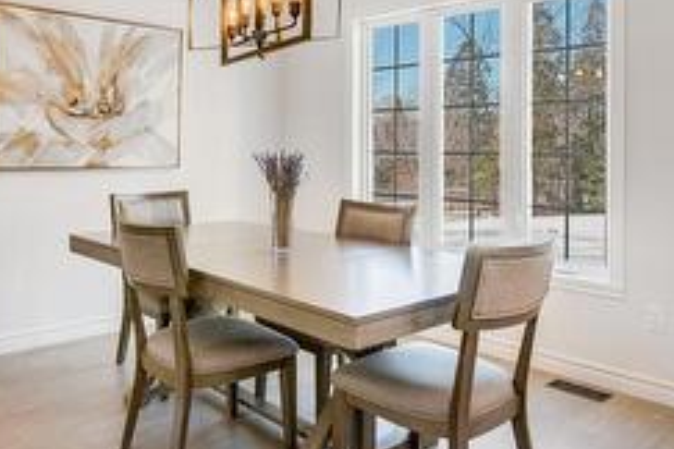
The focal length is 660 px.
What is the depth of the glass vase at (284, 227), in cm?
288.5
